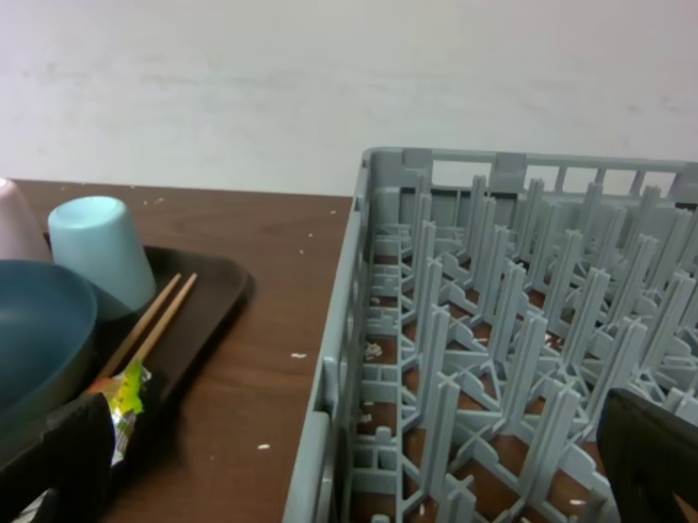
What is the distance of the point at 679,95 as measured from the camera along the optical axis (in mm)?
515

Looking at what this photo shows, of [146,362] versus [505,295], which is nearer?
[505,295]

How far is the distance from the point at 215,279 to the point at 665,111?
527 millimetres

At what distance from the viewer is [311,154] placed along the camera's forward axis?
597mm

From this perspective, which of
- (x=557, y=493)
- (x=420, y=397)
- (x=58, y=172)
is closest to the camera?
(x=557, y=493)

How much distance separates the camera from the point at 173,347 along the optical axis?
0.360 meters

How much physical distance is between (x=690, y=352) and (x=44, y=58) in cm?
73.0

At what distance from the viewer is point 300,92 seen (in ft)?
1.839

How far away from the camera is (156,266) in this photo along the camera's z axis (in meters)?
0.452

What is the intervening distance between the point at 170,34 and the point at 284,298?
0.352 m

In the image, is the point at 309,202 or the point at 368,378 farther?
the point at 309,202

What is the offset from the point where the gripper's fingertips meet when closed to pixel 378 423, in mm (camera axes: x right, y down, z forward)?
(16, 63, 189)

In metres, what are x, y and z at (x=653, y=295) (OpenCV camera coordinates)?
(0.268, 0.030, 0.406)

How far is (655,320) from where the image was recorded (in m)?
0.312

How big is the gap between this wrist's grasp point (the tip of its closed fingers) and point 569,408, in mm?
159

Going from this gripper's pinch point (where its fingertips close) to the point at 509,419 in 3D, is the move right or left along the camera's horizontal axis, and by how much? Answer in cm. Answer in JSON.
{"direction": "right", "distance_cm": 9.5}

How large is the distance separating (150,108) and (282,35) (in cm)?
19.3

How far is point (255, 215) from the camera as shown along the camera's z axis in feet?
1.849

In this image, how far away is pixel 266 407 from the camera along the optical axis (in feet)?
1.034

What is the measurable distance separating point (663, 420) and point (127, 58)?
0.639 meters

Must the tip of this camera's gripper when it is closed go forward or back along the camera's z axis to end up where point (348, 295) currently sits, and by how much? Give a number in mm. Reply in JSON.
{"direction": "forward", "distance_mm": 161}

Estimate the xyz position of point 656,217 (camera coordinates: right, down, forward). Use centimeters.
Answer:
(29.7, -4.3, 44.5)

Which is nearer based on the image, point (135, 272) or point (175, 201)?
point (135, 272)

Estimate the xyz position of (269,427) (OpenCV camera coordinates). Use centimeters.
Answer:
(-5.0, 10.5, 30.0)

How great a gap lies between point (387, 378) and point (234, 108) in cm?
40.8

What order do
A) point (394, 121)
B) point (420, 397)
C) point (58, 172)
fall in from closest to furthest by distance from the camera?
point (420, 397), point (394, 121), point (58, 172)

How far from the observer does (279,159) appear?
0.605 m
